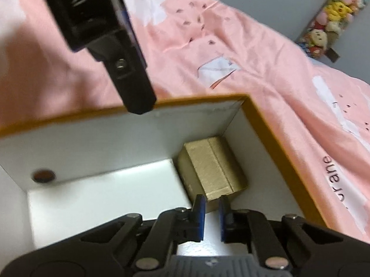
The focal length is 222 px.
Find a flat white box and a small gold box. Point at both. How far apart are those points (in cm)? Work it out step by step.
Flat white box: pixel (99, 193), depth ~ 17.8 cm
Small gold box: pixel (213, 173), depth ~ 19.3 cm
Gap in the image plane ~ 10.5 cm
Depth gap = 19.3 - 17.8 = 1.5 cm
Distance = sqrt(gap in the image plane**2 + depth gap**2) = sqrt(10.5**2 + 1.5**2) = 10.6 cm
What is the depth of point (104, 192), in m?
0.18
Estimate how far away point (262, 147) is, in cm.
17.1
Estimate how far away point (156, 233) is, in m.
0.08
